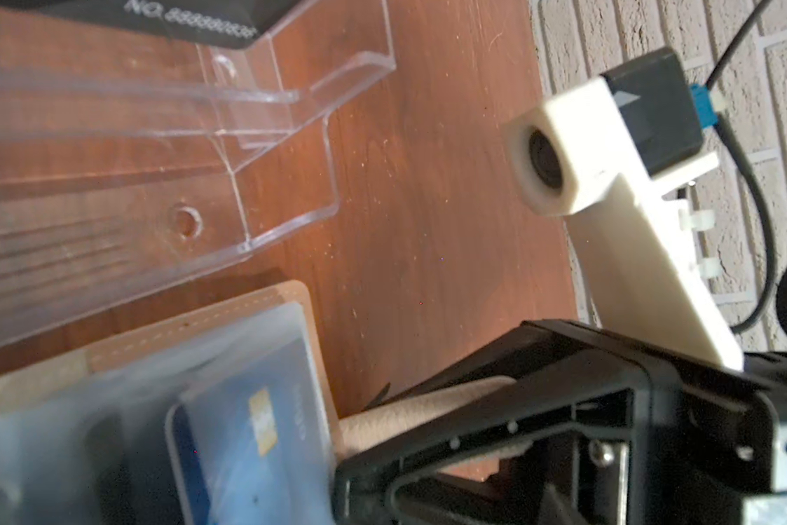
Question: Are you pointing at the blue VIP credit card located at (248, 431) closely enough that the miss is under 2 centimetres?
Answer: no

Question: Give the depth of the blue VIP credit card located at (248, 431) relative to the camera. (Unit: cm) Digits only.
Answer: 10

